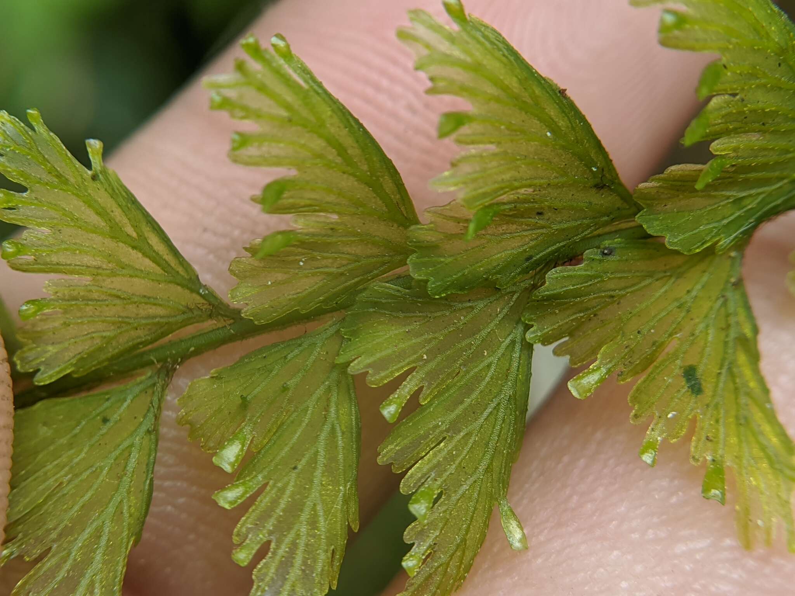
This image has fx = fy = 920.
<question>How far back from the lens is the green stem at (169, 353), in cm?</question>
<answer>The green stem at (169, 353) sits about 3.7 cm away.</answer>
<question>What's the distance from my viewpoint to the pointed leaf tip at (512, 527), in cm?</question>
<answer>Around 3.3 cm.</answer>
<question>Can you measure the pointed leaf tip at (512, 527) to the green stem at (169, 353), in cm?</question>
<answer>My estimate is 1.5 cm.</answer>
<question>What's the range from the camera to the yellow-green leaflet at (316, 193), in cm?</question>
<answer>3.2 cm or so.</answer>
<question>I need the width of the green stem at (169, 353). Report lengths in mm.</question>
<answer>I'd put it at 1 mm.</answer>
